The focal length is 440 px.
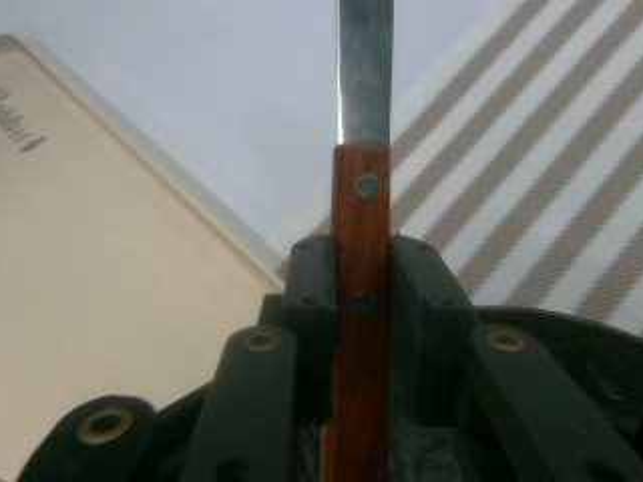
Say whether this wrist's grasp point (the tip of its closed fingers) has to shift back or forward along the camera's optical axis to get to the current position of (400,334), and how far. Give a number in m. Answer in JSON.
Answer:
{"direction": "back", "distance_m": 0.032}

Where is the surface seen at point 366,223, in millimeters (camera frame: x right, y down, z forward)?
(9, -3, 86)

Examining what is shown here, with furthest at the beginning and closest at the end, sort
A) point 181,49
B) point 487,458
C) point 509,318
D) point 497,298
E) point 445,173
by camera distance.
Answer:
point 181,49
point 445,173
point 497,298
point 509,318
point 487,458

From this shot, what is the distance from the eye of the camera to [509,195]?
0.20 metres

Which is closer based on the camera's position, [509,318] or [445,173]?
[509,318]

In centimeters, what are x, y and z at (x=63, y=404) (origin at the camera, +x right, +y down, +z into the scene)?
(-12.7, 8.1, 21.4)

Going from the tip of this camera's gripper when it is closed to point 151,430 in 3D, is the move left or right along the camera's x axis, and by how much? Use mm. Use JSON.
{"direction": "left", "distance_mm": 30}

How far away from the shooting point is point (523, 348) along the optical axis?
2.55 inches

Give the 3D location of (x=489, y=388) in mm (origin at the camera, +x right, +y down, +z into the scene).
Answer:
(22, 20, 58)

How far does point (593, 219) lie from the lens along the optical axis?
0.19 m

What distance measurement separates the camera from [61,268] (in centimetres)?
24.8

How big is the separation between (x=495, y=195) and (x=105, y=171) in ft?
0.74

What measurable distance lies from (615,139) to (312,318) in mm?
200

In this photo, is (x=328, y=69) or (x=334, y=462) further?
(x=328, y=69)

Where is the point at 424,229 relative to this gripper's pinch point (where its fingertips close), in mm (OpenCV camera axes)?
(40, -12, 94)

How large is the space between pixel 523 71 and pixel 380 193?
0.616 ft

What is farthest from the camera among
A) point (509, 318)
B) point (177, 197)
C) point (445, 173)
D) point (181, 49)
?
point (181, 49)

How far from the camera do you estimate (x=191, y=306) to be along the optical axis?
0.22 m

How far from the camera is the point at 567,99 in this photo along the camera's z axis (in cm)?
21.5

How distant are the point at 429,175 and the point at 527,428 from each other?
0.18 metres

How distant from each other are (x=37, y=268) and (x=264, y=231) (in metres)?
0.14

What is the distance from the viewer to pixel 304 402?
0.07 meters

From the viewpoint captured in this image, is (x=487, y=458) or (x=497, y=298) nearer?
(x=487, y=458)

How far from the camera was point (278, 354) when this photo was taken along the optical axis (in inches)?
2.48

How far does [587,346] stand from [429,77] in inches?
6.30

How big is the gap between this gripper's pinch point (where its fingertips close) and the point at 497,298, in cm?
10.1

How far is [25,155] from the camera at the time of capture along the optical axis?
0.29 metres
